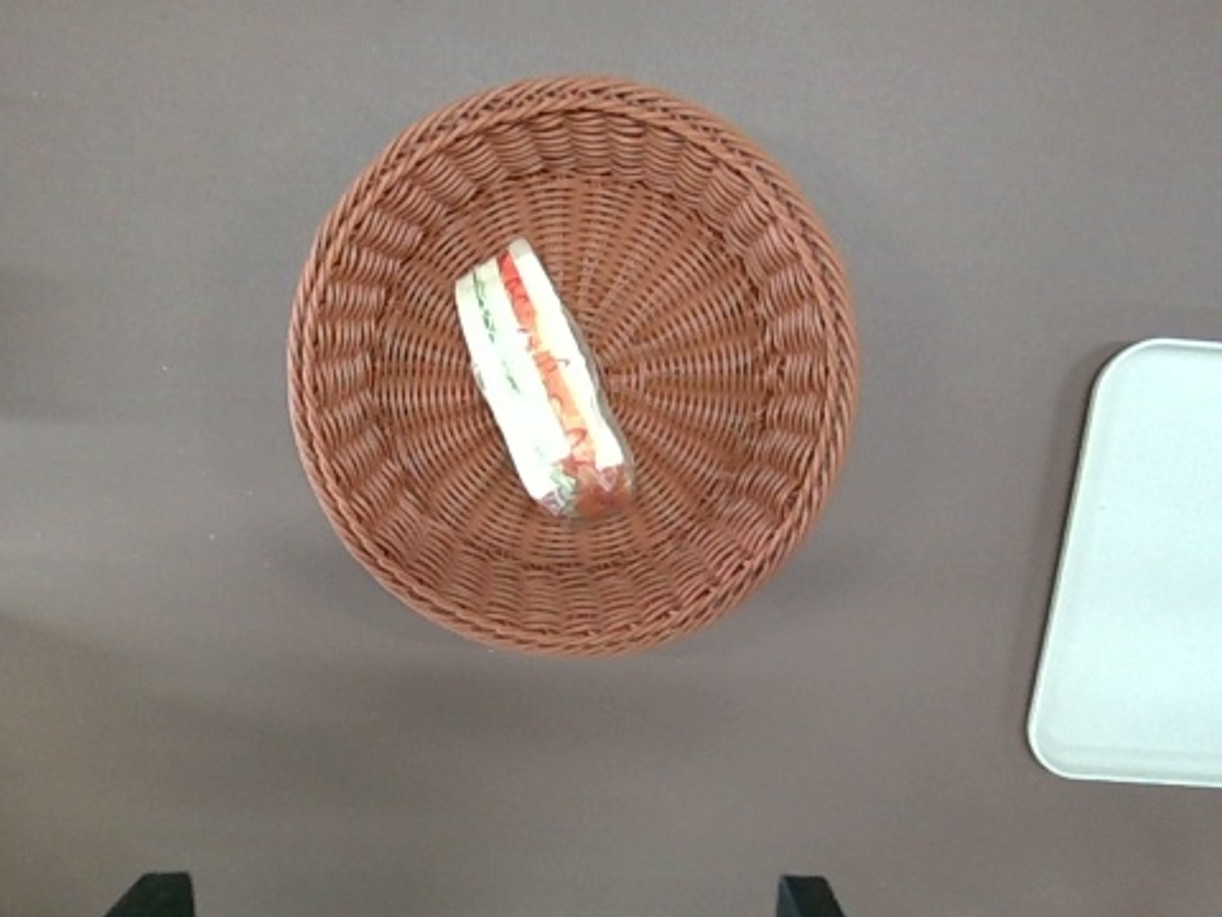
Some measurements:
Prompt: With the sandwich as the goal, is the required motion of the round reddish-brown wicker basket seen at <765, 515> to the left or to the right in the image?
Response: left

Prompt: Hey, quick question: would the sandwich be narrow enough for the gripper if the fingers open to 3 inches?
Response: yep

